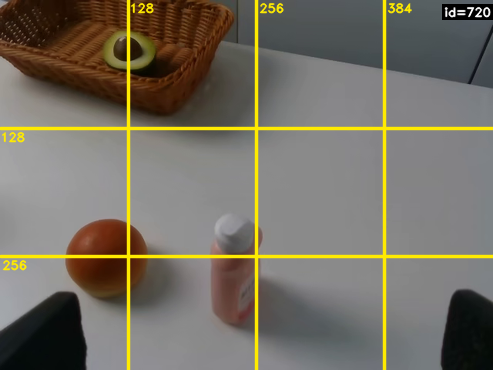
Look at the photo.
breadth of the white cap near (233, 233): 1.0 inches
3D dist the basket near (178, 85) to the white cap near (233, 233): 10.5 inches
